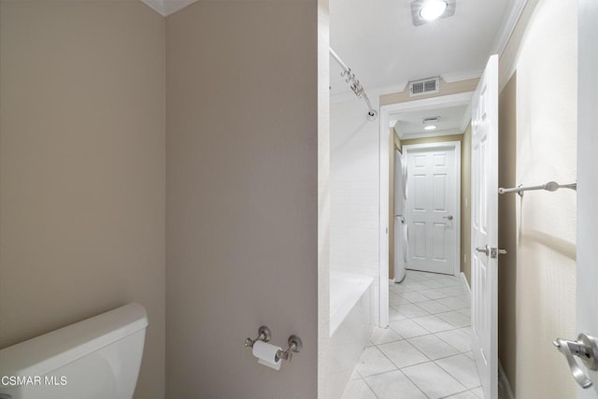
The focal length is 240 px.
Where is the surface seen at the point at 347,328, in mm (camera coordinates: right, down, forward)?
(326, 873, 1649)

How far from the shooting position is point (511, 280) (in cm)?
151

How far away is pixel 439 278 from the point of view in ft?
12.7

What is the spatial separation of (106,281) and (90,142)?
599 millimetres

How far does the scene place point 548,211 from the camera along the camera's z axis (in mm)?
1015

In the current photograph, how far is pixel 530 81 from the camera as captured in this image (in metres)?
1.19

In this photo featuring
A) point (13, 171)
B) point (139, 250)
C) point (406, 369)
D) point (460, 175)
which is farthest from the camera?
point (460, 175)

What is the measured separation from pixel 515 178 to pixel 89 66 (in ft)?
7.24

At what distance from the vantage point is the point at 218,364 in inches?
45.4

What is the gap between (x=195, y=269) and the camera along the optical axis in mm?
1216

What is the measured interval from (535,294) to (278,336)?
1.20m

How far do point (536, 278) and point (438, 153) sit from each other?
3.46m

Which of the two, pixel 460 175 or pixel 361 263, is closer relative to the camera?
pixel 361 263

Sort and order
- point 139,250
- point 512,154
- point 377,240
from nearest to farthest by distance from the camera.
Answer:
point 139,250 → point 512,154 → point 377,240

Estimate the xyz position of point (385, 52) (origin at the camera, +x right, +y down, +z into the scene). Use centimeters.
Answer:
(65, -111, 184)

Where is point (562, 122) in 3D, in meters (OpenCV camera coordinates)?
(0.98, -0.29, 0.91)

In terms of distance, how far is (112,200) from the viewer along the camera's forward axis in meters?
1.09

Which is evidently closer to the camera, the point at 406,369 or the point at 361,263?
the point at 406,369

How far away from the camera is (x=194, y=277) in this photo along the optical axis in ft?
4.00

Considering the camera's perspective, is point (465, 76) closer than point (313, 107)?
No

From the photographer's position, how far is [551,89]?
978 millimetres

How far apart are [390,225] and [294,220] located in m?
2.82

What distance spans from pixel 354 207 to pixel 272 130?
170 cm
